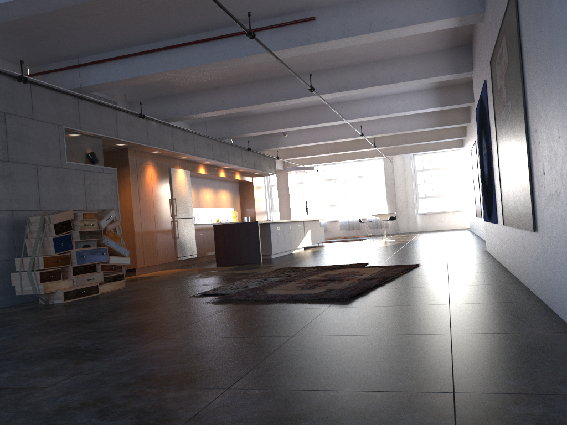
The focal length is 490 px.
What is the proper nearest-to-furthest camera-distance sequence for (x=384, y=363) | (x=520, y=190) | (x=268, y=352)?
(x=384, y=363) → (x=268, y=352) → (x=520, y=190)

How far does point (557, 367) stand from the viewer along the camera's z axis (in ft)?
7.90

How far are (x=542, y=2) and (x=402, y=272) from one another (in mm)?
4251

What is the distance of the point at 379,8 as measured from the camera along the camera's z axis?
23.0ft

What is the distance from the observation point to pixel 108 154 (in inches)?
416

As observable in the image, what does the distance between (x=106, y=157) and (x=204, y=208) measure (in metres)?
4.88

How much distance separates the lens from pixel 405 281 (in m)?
6.05

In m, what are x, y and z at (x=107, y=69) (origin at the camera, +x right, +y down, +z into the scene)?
(-3.34, -2.60, 8.29)

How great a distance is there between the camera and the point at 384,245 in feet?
46.0

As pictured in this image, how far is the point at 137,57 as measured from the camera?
26.6 ft

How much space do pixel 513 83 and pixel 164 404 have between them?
4141 millimetres

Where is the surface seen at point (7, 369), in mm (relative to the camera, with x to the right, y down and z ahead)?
(-1963, 971, 3244)

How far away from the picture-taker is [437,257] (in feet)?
29.4

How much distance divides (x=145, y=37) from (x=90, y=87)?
1.50 metres

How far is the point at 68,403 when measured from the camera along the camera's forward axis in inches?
97.2

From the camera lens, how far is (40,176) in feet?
24.5

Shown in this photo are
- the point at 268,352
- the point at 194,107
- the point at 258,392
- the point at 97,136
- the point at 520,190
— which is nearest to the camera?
the point at 258,392

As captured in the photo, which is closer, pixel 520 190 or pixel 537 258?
pixel 537 258

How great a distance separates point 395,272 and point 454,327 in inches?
135

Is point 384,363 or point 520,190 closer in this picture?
point 384,363

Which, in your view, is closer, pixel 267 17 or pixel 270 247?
pixel 267 17

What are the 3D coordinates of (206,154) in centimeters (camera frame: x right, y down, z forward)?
(-256, -182, 1287)

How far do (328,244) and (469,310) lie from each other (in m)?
14.0
